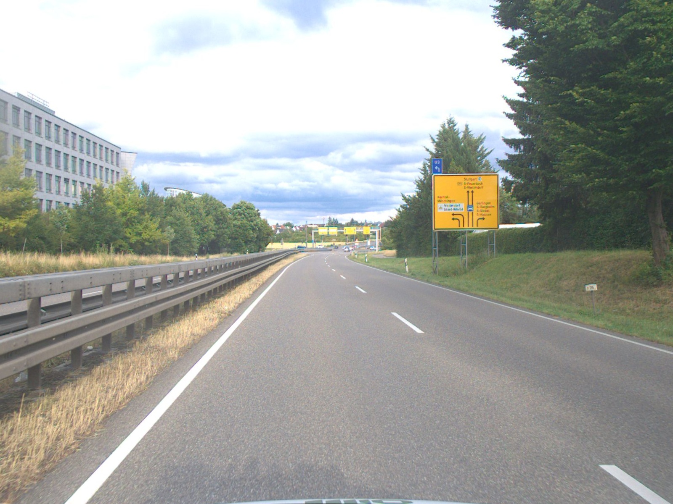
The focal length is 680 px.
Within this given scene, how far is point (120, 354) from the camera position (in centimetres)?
960

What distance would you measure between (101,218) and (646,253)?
2355 inches

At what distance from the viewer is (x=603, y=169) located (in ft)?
64.7

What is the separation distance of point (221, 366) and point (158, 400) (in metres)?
1.88

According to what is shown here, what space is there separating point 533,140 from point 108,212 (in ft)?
153

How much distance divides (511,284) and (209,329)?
20274 mm

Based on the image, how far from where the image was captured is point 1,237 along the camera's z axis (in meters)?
53.6

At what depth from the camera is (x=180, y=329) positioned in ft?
38.9

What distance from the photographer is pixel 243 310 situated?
55.5 feet

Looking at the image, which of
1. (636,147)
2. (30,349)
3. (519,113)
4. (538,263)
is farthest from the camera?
(519,113)

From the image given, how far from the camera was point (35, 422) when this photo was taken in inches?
223

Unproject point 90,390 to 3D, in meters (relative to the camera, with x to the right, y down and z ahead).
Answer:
(-2.48, 1.34, 6.82)

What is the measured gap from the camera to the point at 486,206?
136ft

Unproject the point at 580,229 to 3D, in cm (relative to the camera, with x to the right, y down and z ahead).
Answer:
(1469, -132, 4125)

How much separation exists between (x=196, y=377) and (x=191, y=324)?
4642mm

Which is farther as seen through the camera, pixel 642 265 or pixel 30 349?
pixel 642 265

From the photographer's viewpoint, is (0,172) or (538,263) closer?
(538,263)

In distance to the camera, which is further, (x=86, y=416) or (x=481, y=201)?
(x=481, y=201)

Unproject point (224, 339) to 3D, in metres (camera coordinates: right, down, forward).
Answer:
(-1.89, 1.41, 11.42)

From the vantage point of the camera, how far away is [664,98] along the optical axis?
18.3m

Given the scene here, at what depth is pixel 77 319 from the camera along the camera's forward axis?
23.1 ft

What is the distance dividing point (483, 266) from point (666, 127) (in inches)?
890

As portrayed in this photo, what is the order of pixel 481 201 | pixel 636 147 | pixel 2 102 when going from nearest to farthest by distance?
pixel 636 147, pixel 481 201, pixel 2 102
